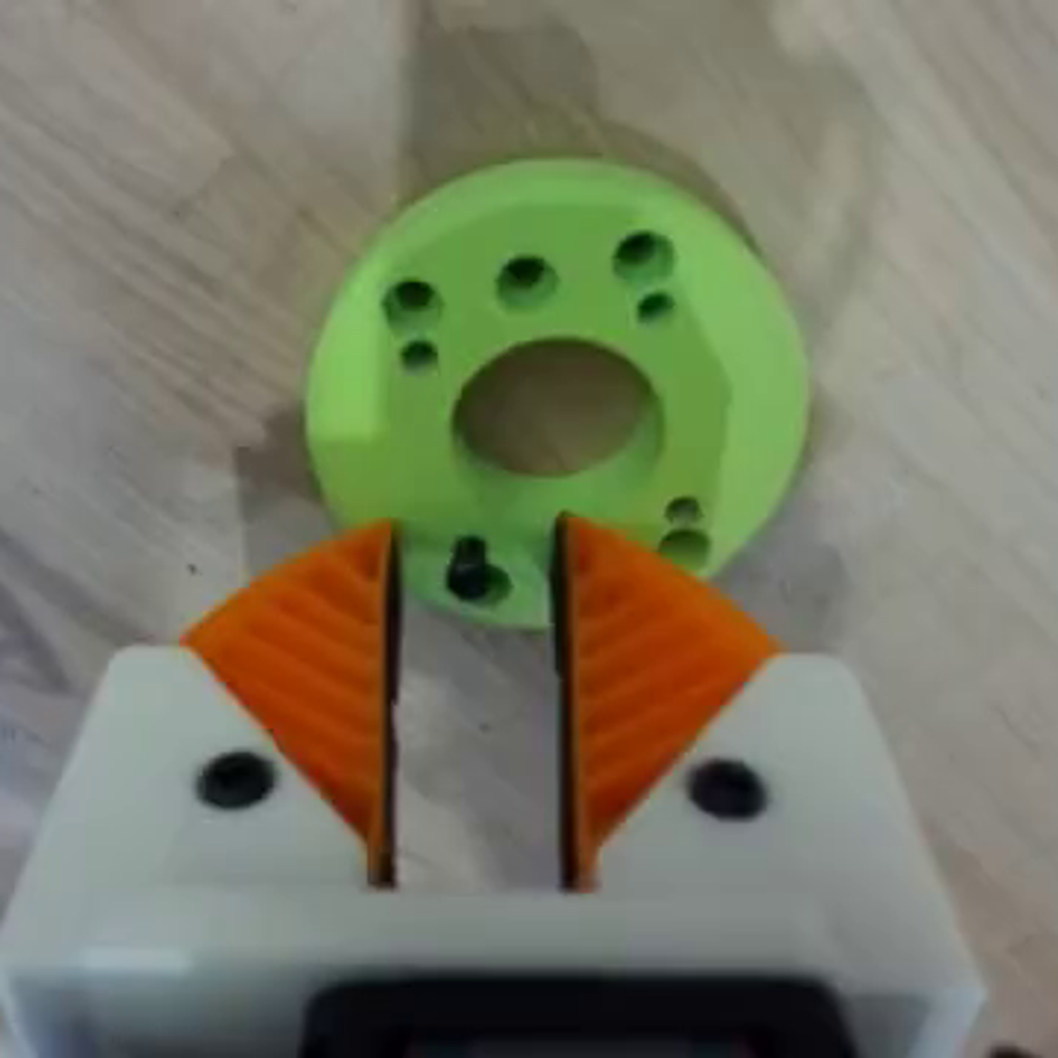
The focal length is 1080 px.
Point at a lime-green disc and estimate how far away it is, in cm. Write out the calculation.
Position in the image: (551, 251)
Opposite edges: (312, 460), (789, 312)
Span in pixels = √((789 − 312)² + (460 − 312)²) = 499 px
Actual span ≈ 8.6 cm
Depth = focal length × actual span ÷ span in pixels = 1080 × 8.6 ÷ 499 = 18.6 cm
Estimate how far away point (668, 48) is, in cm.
17.5
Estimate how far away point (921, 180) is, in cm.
18.6
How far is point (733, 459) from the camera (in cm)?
19.2
